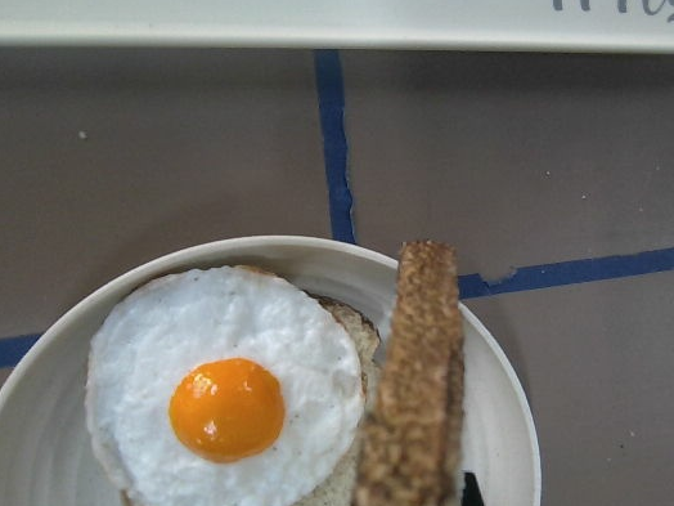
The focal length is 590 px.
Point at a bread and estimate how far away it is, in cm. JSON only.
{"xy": [407, 492], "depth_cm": 10.1}
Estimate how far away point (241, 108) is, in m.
0.21
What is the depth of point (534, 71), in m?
0.24
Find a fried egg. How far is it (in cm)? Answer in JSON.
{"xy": [224, 389], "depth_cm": 19.2}
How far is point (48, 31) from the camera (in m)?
0.19
